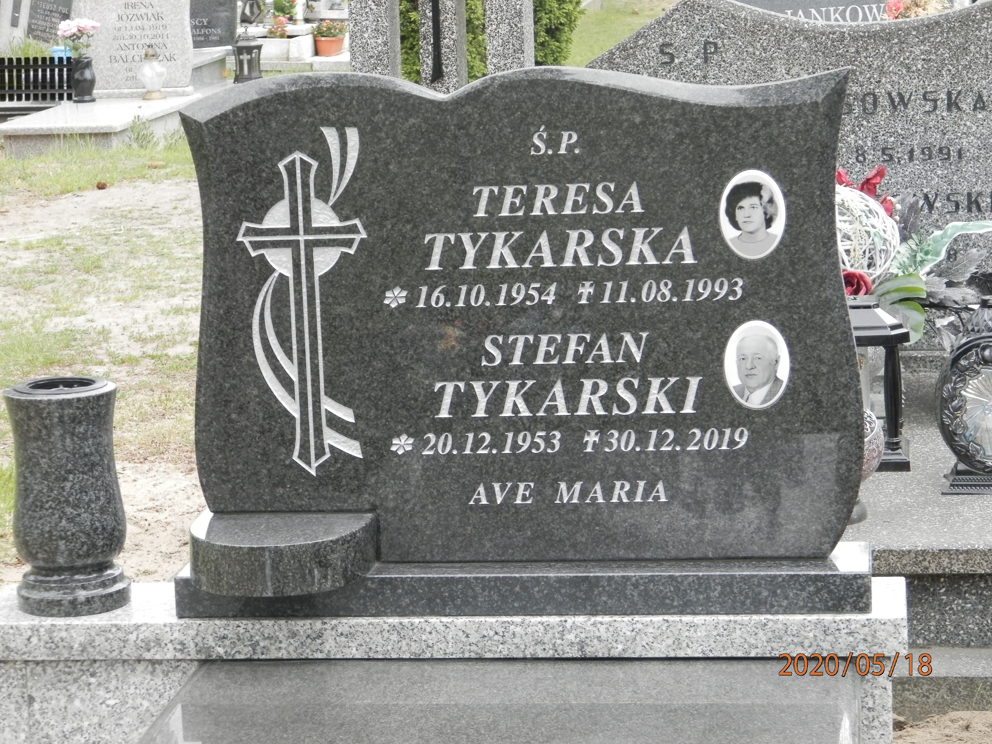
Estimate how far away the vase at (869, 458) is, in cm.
529.8
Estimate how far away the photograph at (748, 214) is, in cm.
405.3
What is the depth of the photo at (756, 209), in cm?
405.3
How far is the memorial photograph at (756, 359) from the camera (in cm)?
409.3
